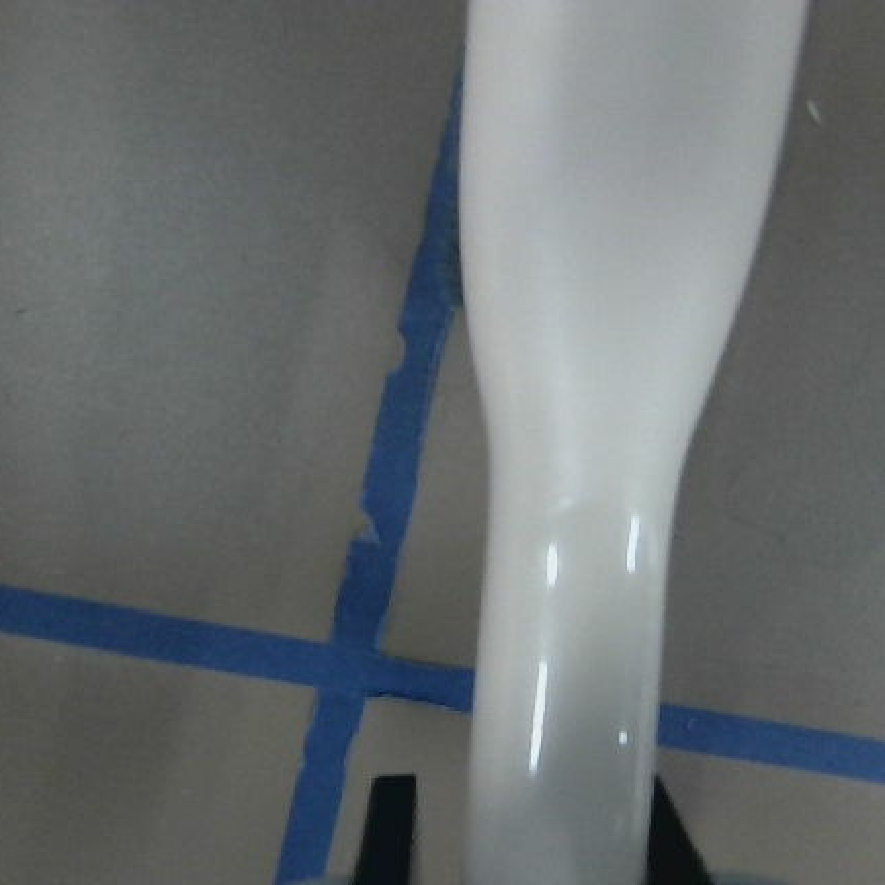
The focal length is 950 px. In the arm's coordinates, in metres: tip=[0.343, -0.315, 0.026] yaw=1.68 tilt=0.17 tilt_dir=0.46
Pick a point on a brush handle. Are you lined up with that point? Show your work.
Brush handle: at (623, 121)
Going straight down, the gripper lands at: (520, 841)
Offset right in the picture ≈ 0.010 m
Offset up in the picture ≈ 0.112 m
Picture right, in the arm's axes = (cos(yaw), sin(yaw)) = (cos(1.68), sin(1.68)) = (-0.109, 0.994)
Picture up, in the arm's axes = (-sin(yaw), cos(yaw)) = (-0.994, -0.109)
Move = offset right × picture right + offset up × picture up = 0.010 × (-0.109, 0.994) + 0.112 × (-0.994, -0.109) = (-0.112, -0.002) m
New position = tip + move = (0.343, -0.315) + (-0.112, -0.002) = (0.231, -0.317) m
Distance to move = √((-0.112)² + (-0.002)²) = 0.112 m
Lined up (within 0.02 m)? 0.112 ≥ 0.02, so no
